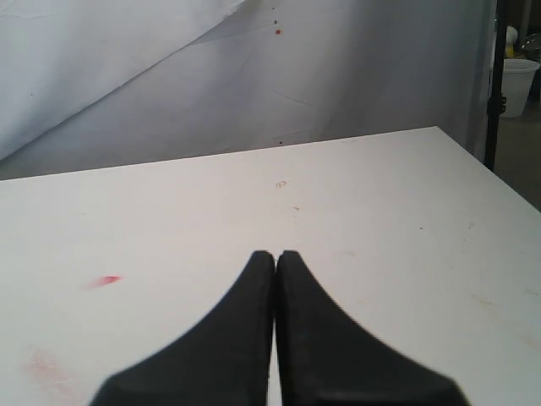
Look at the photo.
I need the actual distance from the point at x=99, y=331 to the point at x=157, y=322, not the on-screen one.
approx 5.3 cm
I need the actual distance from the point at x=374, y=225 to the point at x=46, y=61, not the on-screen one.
approx 75.9 cm
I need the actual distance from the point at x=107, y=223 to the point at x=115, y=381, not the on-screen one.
approx 52.2 cm
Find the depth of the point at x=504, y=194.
I'd say 50.6 cm.
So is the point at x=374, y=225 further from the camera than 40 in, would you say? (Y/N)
N
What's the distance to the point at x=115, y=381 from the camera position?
The depth is 5.4 cm.
